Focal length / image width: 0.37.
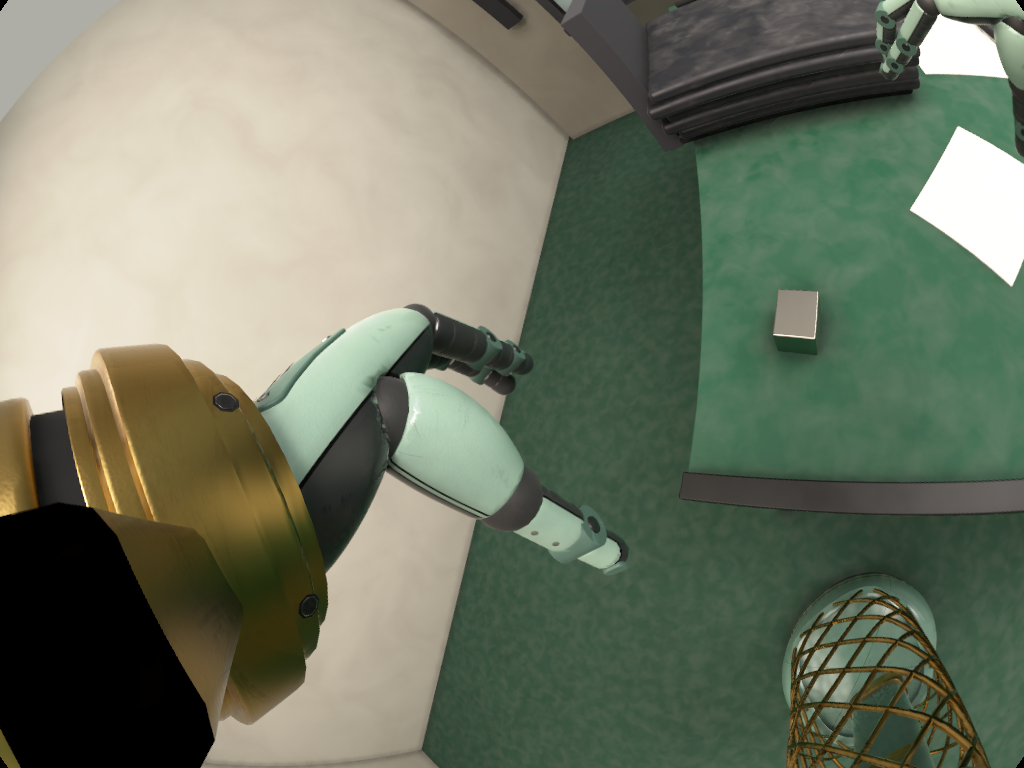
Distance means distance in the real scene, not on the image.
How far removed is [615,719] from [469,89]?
293.0cm

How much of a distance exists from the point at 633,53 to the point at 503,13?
5.436 feet

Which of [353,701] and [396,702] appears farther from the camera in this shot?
[396,702]

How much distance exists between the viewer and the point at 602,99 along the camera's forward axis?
186.2 cm

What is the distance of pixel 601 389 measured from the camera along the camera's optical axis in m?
1.431

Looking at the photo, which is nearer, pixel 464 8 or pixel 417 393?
pixel 417 393

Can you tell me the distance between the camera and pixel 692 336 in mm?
1217

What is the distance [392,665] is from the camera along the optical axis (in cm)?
130.5

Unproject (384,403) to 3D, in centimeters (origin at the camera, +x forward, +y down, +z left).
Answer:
(7.5, 0.4, 2.6)

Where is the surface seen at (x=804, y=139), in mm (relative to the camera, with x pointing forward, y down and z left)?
(365, -364, -435)

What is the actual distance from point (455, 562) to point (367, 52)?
2476mm

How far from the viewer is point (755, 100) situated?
0.372m

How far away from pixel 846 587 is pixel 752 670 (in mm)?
376

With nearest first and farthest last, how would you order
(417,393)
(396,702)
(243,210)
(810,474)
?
(417,393) → (810,474) → (243,210) → (396,702)

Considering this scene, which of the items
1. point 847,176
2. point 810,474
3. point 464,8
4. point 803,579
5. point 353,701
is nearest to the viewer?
point 810,474

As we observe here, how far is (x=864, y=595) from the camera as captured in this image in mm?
455

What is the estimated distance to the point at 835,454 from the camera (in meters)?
0.271

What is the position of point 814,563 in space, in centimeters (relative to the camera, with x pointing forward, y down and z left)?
(69.9, 47.0, -79.1)

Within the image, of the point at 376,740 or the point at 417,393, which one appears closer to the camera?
the point at 417,393

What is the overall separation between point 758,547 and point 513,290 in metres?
1.545

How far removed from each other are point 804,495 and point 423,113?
2011 mm

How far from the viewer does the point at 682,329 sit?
125.5cm

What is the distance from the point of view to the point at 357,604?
49.02 inches
